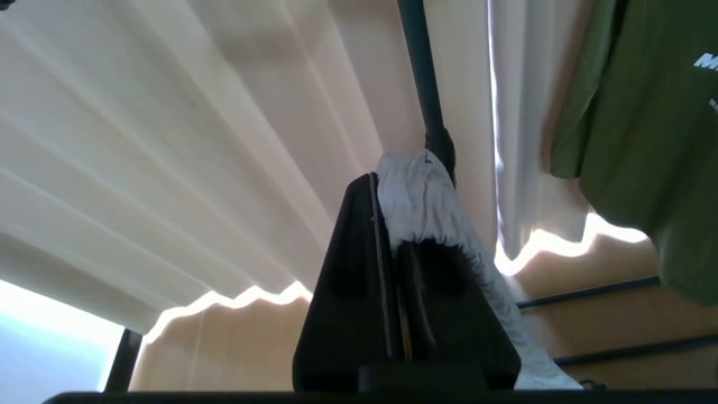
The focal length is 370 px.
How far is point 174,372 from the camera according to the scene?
133.8 centimetres

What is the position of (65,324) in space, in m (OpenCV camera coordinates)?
(-0.962, 0.411, 1.203)

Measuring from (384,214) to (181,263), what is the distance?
1.10 m

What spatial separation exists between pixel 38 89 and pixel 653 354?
1398mm

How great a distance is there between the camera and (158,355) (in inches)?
54.88

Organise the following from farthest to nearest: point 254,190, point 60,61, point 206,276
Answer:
point 206,276 → point 254,190 → point 60,61

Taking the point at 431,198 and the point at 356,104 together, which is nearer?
the point at 431,198

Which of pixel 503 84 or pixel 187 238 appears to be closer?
pixel 503 84

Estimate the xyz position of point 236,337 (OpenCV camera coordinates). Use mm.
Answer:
(-432, 497, 1332)

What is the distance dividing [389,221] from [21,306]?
1.46 m

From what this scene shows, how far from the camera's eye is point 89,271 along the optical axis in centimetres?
104.1

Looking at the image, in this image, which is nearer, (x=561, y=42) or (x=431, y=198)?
(x=431, y=198)

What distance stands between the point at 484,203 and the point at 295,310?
0.76m

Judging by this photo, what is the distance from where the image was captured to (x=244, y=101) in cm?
64.8

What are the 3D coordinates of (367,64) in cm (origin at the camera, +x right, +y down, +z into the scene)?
(2.2, -22.6, 59.7)

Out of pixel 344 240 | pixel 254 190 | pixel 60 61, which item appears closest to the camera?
pixel 344 240

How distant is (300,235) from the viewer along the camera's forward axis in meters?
1.02

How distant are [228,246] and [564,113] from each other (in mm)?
876

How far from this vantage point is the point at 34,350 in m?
1.12

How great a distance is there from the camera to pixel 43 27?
0.51 meters

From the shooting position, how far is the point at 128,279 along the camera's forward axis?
1105 mm

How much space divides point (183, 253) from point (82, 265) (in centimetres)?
28.6

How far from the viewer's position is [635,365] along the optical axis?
877 millimetres
